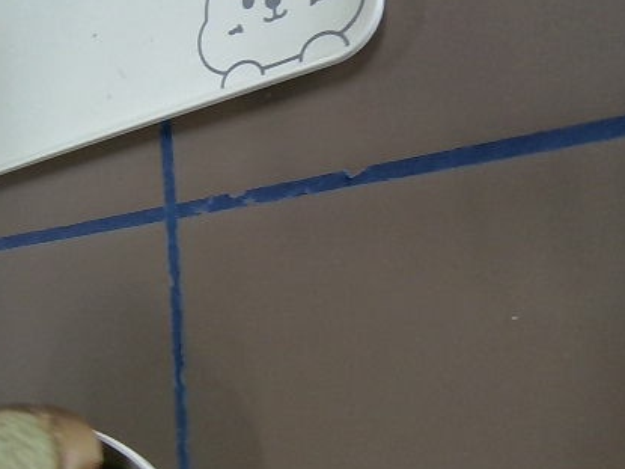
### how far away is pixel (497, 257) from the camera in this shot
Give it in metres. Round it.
0.35 m

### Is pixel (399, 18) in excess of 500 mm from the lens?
No

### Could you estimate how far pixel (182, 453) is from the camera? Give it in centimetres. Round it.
44 cm

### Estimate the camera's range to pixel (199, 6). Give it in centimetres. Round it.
45 cm

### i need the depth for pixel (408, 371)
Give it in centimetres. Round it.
37 cm

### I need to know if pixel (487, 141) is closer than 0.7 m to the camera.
Yes

